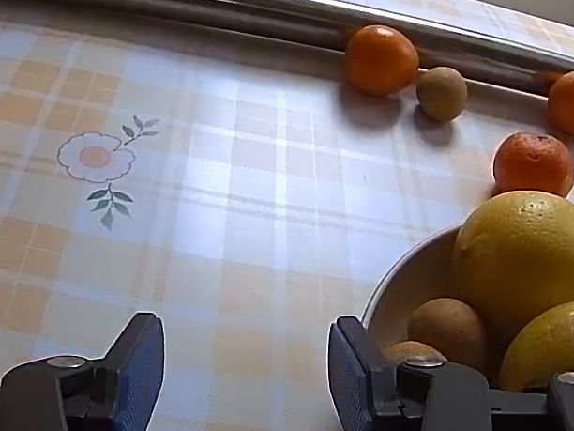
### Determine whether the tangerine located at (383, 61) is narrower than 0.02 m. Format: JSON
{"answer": false}

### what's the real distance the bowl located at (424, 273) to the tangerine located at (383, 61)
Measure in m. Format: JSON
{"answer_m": 0.143}

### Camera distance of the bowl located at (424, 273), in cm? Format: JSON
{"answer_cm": 23.2}

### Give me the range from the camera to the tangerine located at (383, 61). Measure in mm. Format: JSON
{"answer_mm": 344}

